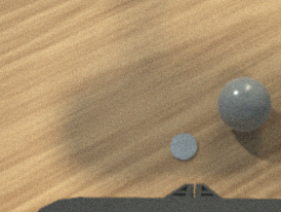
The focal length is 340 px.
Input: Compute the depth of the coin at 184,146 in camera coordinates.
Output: 0.26 meters from the camera.
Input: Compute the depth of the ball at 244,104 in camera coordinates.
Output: 0.22 meters from the camera.
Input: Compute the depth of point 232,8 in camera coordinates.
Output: 0.30 meters from the camera.
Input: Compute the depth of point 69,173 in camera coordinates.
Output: 0.27 meters from the camera.
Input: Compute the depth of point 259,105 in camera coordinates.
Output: 0.22 meters from the camera.
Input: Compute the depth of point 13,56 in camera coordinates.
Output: 0.33 meters from the camera.
